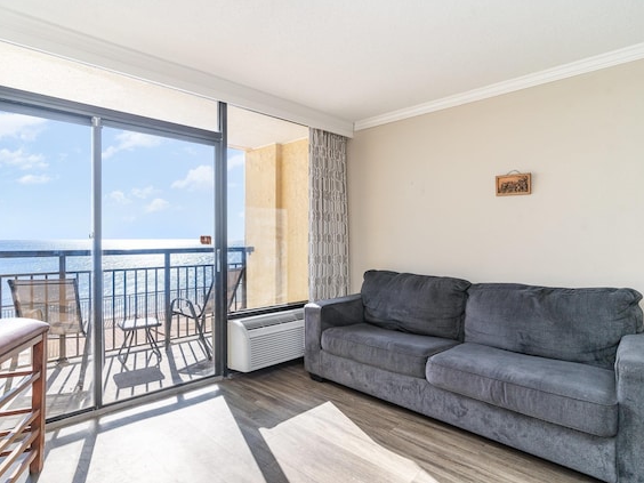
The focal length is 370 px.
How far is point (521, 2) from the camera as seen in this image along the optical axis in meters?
2.09

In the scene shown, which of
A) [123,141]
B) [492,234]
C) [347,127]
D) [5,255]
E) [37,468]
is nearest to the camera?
[37,468]

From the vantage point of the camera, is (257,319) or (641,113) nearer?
(641,113)

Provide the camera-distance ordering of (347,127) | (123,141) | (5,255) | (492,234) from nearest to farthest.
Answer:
(5,255) < (123,141) < (492,234) < (347,127)

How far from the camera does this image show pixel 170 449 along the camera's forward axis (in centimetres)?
214

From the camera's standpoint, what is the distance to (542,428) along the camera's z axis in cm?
208

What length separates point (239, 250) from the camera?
3.50 metres

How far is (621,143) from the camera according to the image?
8.78 ft

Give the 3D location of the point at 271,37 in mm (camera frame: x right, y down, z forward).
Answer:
(-332, -1324, 2356)

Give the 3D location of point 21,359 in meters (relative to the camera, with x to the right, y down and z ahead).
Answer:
(-2.00, 0.78, 2.34)

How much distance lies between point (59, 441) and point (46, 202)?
153 cm

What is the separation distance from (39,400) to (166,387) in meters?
1.07

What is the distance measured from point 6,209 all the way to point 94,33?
1253 millimetres

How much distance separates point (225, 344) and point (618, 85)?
3.65 metres

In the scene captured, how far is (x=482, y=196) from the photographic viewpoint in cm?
332

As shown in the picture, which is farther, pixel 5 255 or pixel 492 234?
pixel 492 234

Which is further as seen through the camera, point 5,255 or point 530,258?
point 530,258

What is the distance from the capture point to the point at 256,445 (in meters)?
2.21

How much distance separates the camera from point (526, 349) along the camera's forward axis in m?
2.60

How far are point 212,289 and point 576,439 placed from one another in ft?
8.85

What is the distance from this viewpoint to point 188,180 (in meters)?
3.09

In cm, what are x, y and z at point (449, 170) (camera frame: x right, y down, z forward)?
(120, -67, 351)

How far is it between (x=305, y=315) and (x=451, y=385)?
140 cm
